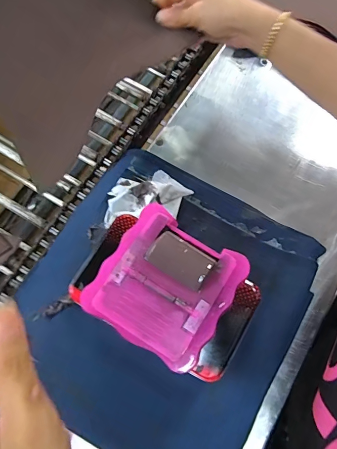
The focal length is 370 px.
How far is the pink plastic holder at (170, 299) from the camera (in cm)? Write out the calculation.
Edge pixels: (71, 287), (193, 370)
Physical size ≈ 12.5 cm
Size in pixels = √((193 − 71)² + (370 − 287)²) = 148 px
Distance = focal length × physical size ÷ size in pixels = 370 × 12.5 ÷ 148 = 31.2 cm
